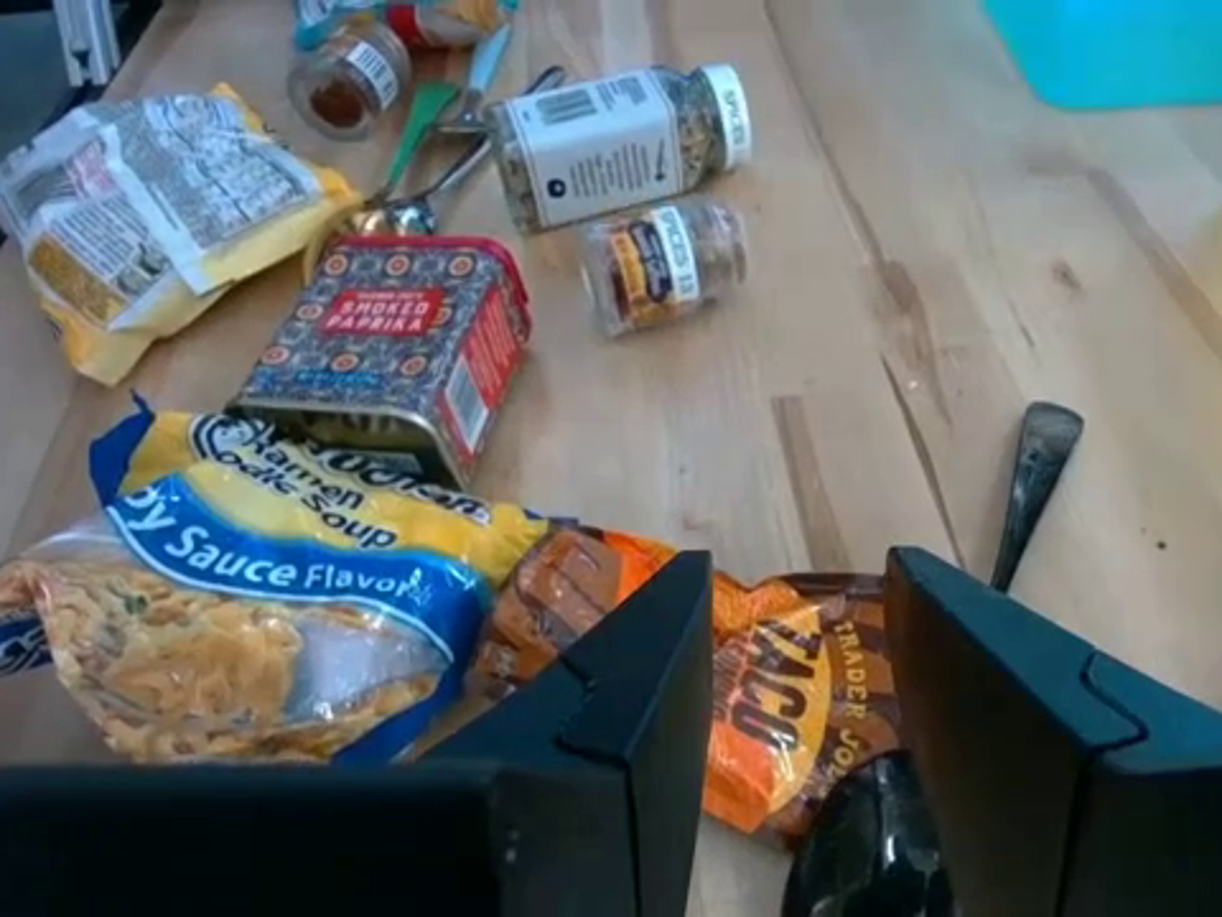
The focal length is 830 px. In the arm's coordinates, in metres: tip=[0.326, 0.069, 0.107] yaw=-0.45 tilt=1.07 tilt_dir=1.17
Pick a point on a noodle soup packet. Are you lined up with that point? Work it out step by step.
Noodle soup packet: at (232, 599)
Going straight down, the gripper lands at: (824, 834)
Offset right in the picture ≈ -0.135 m
Offset up in the picture ≈ 0.043 m
Picture right, in the arm's axes = (cos(yaw), sin(yaw)) = (cos(-0.45), sin(-0.45)) = (0.900, -0.435)
Picture up, in the arm's axes = (-sin(yaw), cos(yaw)) = (0.435, 0.900)
Move = offset right × picture right + offset up × picture up = -0.135 × (0.900, -0.435) + 0.043 × (0.435, 0.900) = (-0.103, 0.097) m
New position = tip + move = (0.326, 0.069) + (-0.103, 0.097) = (0.223, 0.166) m
Distance to move = √((-0.103)² + 0.097²) = 0.141 m
Lined up (within 0.02 m)? 0.141 ≥ 0.02, so no
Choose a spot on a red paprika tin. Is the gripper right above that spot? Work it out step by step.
Red paprika tin: at (400, 345)
Going straight down, the gripper lands at: (824, 834)
Offset right in the picture ≈ -0.120 m
Offset up in the picture ≈ 0.132 m
Picture right, in the arm's axes = (cos(yaw), sin(yaw)) = (cos(-0.45), sin(-0.45)) = (0.900, -0.435)
Picture up, in the arm's axes = (-sin(yaw), cos(yaw)) = (0.435, 0.900)
Move = offset right × picture right + offset up × picture up = -0.120 × (0.900, -0.435) + 0.132 × (0.435, 0.900) = (-0.051, 0.171) m
New position = tip + move = (0.326, 0.069) + (-0.051, 0.171) = (0.275, 0.240) m
Distance to move = √((-0.051)² + 0.171²) = 0.178 m
Lined up (within 0.02 m)? 0.178 ≥ 0.02, so no
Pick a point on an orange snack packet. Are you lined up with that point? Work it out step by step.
Orange snack packet: at (780, 701)
Going straight down, the gripper lands at: (824, 834)
Offset right in the picture ≈ -0.009 m
Offset up in the picture ≈ 0.033 m
Picture right, in the arm's axes = (cos(yaw), sin(yaw)) = (cos(-0.45), sin(-0.45)) = (0.900, -0.435)
Picture up, in the arm's axes = (-sin(yaw), cos(yaw)) = (0.435, 0.900)
Move = offset right × picture right + offset up × picture up = -0.009 × (0.900, -0.435) + 0.033 × (0.435, 0.900) = (0.006, 0.034) m
New position = tip + move = (0.326, 0.069) + (0.006, 0.034) = (0.332, 0.103) m
Distance to move = √(0.006² + 0.034²) = 0.035 m
Lined up (within 0.02 m)? 0.035 ≥ 0.02, so no
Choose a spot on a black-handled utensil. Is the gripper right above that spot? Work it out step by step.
Black-handled utensil: at (1034, 472)
Going straight down, the gripper lands at: (824, 834)
Offset right in the picture ≈ 0.074 m
Offset up in the picture ≈ 0.111 m
Picture right, in the arm's axes = (cos(yaw), sin(yaw)) = (cos(-0.45), sin(-0.45)) = (0.900, -0.435)
Picture up, in the arm's axes = (-sin(yaw), cos(yaw)) = (0.435, 0.900)
Move = offset right × picture right + offset up × picture up = 0.074 × (0.900, -0.435) + 0.111 × (0.435, 0.900) = (0.115, 0.068) m
New position = tip + move = (0.326, 0.069) + (0.115, 0.068) = (0.441, 0.137) m
Distance to move = √(0.115² + 0.068²) = 0.134 m
Lined up (within 0.02 m)? 0.134 ≥ 0.02, so no
